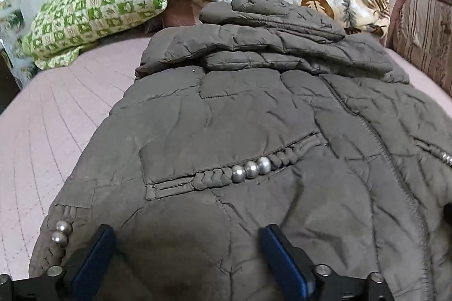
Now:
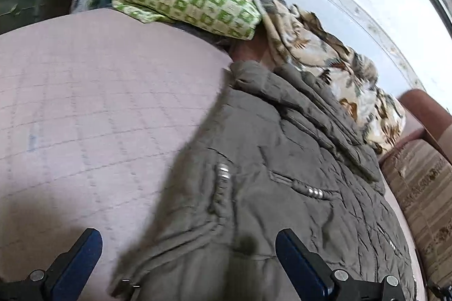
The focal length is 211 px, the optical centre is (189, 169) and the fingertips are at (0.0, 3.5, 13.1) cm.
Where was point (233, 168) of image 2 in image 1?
[79, 217]
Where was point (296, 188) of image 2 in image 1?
[203, 186]
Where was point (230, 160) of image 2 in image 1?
[78, 206]
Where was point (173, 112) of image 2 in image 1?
[66, 162]
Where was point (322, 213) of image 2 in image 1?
[274, 200]
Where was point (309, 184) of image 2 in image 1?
[234, 162]
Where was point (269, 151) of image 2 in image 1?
[153, 148]
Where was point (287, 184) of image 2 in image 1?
[182, 191]
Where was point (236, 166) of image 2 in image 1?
[85, 210]
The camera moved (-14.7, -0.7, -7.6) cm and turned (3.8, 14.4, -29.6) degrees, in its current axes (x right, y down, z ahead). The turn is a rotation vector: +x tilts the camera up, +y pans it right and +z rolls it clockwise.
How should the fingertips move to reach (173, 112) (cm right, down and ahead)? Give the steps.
In image 1: (66, 162)
Lens distortion: too large to triangulate
Estimated depth ≈ 24.9 cm
Right of the camera ≈ -1.9 cm
Down from the camera ≈ -6.9 cm
From the fingertips = (right, down, depth) - fingertips = (-1.9, -6.9, 24.9) - (0.0, 3.5, 13.1) = (-1.9, -10.4, 11.8) cm
Between the fingers? no
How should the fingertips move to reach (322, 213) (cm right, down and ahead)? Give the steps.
In image 1: (274, 200)
Lens distortion: too large to triangulate
Estimated depth ≈ 19.6 cm
Right of the camera ≈ 14.6 cm
Down from the camera ≈ 4.9 cm
From the fingertips = (right, down, depth) - fingertips = (14.6, 4.9, 19.6) - (0.0, 3.5, 13.1) = (14.6, 1.4, 6.5) cm
Between the fingers? no
